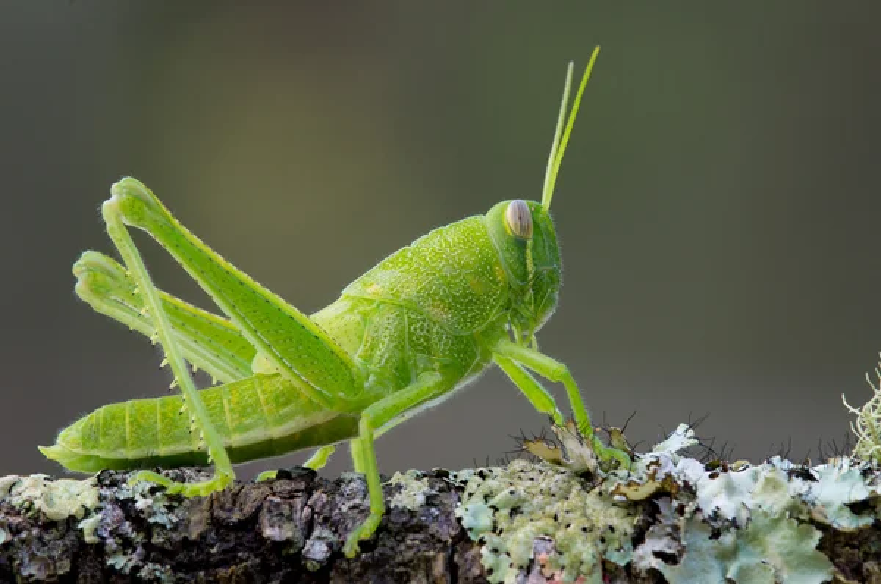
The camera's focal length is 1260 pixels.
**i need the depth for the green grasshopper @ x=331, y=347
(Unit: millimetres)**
69

